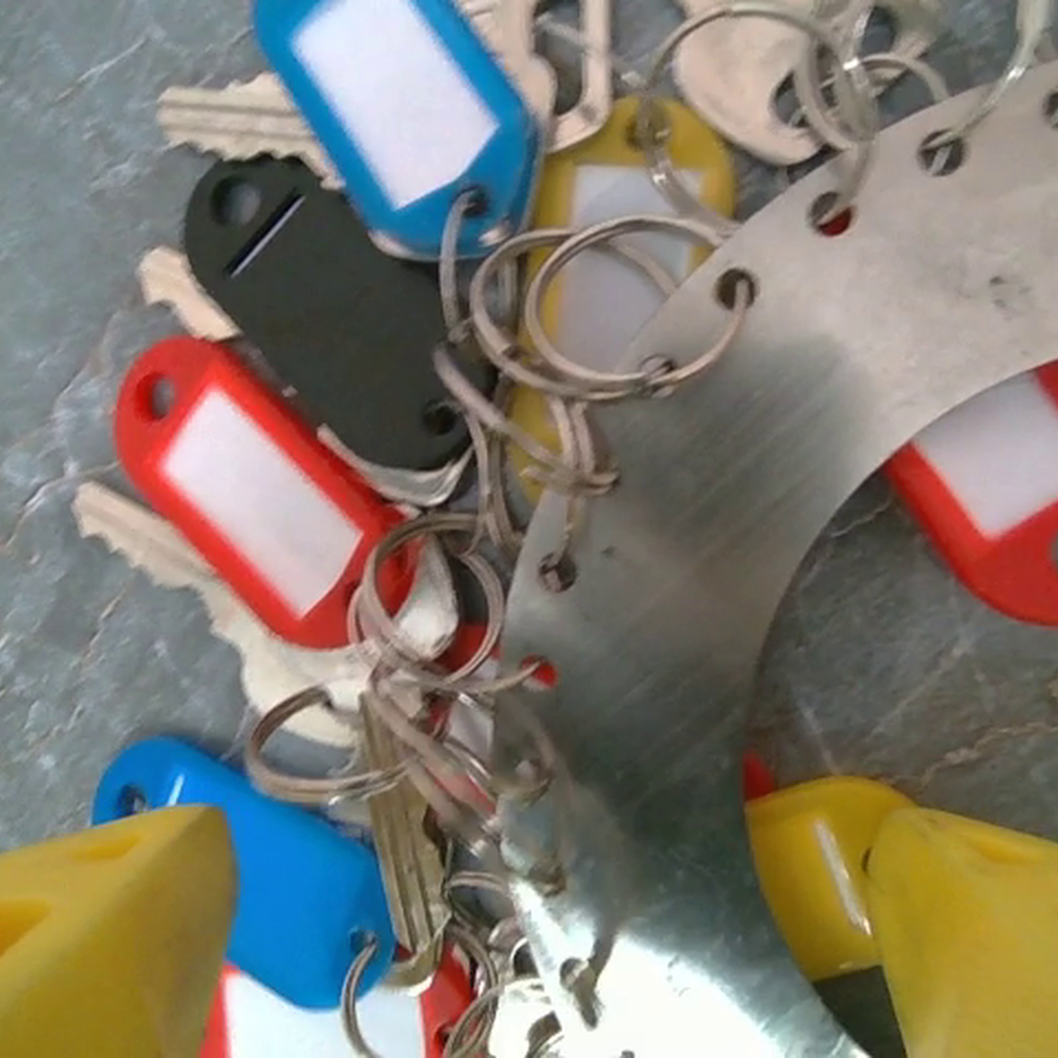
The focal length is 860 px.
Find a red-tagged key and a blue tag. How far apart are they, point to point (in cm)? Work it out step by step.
Red-tagged key: pixel (283, 519), depth ≈ 10.7 cm
Blue tag: pixel (419, 120), depth ≈ 9.4 cm
Gap across the image ≈ 4.7 cm
Depth gap = 10.7 - 9.4 = 1.3 cm
Total distance = sqrt(gap across the image^2 + depth gap^2) = sqrt(4.7^2 + 1.3^2) = 4.9 cm
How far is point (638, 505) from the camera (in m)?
0.095
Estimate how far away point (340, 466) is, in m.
0.106
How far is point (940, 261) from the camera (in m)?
0.087
